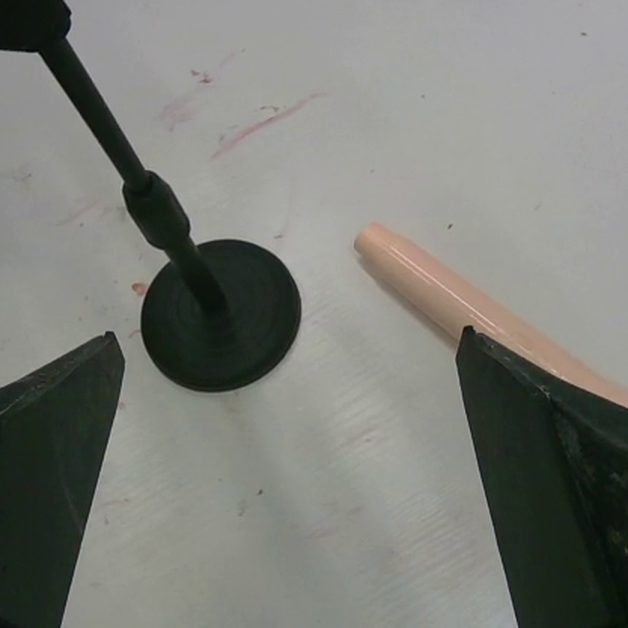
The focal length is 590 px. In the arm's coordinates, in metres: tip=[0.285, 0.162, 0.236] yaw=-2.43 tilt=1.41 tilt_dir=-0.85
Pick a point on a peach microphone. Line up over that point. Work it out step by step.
Peach microphone: pixel (457, 304)
Spot straight below the gripper: (344, 501)
Gap right in the picture ≈ 0.074 m
Gap up in the picture ≈ 0.106 m
Picture right, in the arm's axes = (cos(yaw), sin(yaw)) = (cos(-2.43), sin(-2.43)) = (-0.757, -0.653)
Picture up, in the arm's axes = (-sin(yaw), cos(yaw)) = (0.653, -0.757)
Move = gap right · picture right + gap up · picture up = 0.074 · (-0.757, -0.653) + 0.106 · (0.653, -0.757) = (0.013, -0.129) m
Goal = tip + move = (0.285, 0.162) + (0.013, -0.129) = (0.298, 0.033) m
Distance to move = √(0.013² + (-0.129)²) = 0.130 m
Already lined up (within 0.02 m)? 0.130 ≥ 0.02, so no
